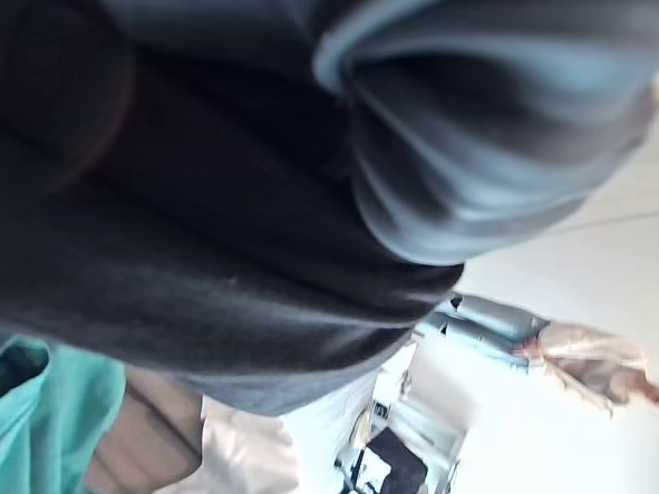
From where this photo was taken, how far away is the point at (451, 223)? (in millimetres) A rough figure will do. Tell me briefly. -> That's 67 mm.
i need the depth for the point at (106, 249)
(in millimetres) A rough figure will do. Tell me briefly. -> The camera is 58 mm from the point at (106, 249).
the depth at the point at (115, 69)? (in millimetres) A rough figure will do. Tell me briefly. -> The camera is 67 mm from the point at (115, 69).
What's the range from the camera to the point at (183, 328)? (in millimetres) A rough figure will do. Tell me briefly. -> Estimated at 64 mm.
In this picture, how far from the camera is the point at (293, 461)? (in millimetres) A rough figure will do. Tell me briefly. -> Approximately 419 mm.
